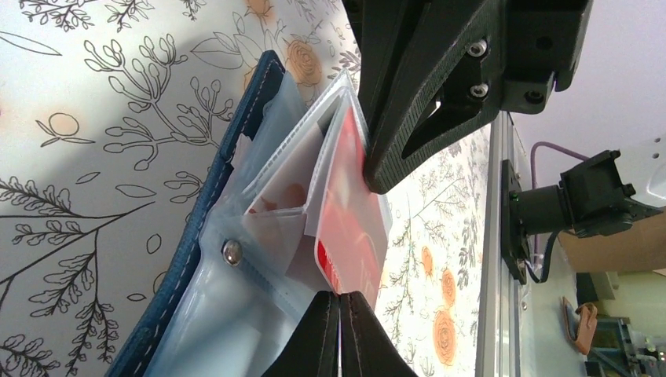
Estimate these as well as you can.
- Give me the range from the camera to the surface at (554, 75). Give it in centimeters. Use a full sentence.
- The surface at (554, 75) appears at a camera distance of 14.2 cm.
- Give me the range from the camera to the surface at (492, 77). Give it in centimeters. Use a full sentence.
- The surface at (492, 77) appears at a camera distance of 14.0 cm.
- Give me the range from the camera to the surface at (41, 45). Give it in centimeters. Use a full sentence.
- The surface at (41, 45) appears at a camera distance of 9.5 cm.
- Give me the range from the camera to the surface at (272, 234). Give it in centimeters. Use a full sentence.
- The surface at (272, 234) appears at a camera distance of 8.9 cm.
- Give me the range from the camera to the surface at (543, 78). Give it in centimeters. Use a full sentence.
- The surface at (543, 78) appears at a camera distance of 14.0 cm.
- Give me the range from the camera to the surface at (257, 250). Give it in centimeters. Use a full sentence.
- The surface at (257, 250) appears at a camera distance of 9.2 cm.
